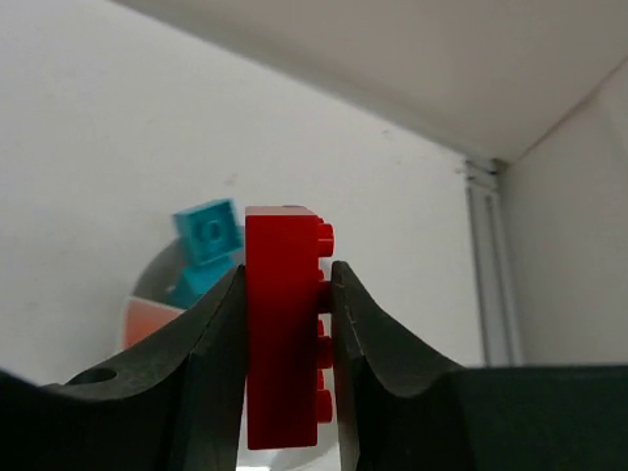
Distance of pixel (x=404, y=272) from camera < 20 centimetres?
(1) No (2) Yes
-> 1
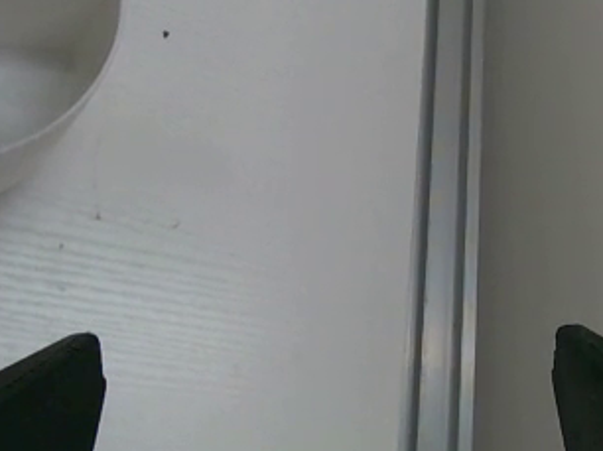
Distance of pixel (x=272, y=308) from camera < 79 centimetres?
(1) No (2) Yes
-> 2
